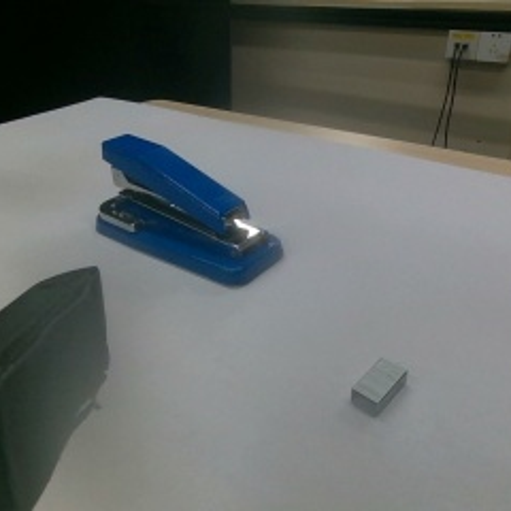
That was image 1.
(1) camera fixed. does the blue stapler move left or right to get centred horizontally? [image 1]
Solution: Right.
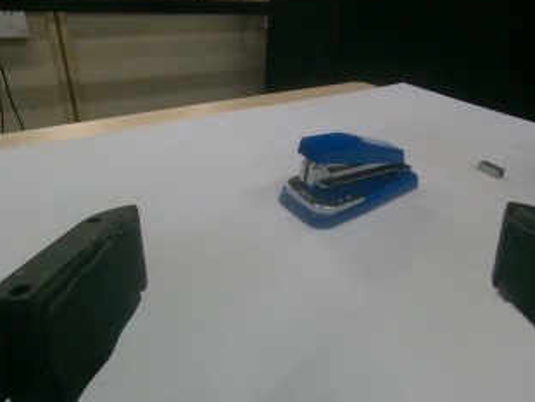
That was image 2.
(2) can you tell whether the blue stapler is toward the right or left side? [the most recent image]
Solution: Right.
